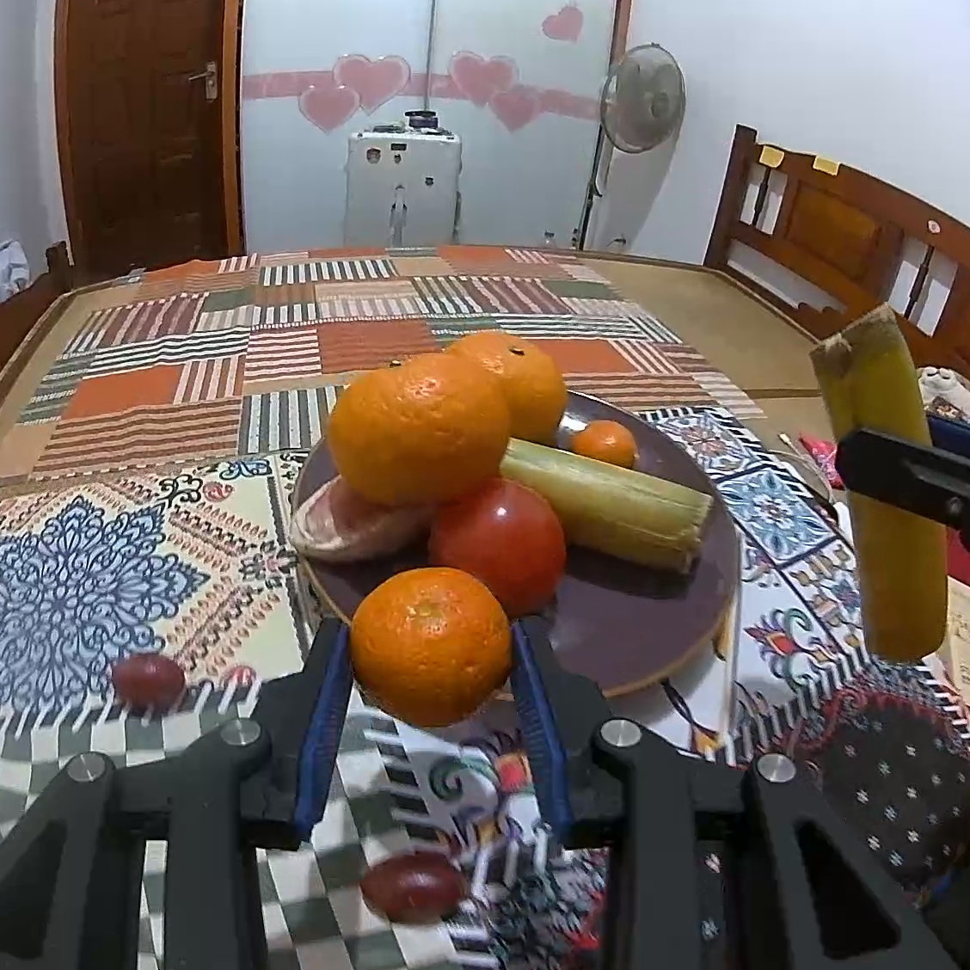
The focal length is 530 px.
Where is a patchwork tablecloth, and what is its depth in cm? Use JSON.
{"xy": [90, 564], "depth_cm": 20.9}
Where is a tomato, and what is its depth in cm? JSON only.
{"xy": [499, 543], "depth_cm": 17.1}
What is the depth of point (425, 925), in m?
0.115
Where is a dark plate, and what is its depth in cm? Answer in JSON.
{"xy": [641, 633], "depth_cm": 18.4}
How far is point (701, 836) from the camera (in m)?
0.063
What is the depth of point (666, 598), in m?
0.197
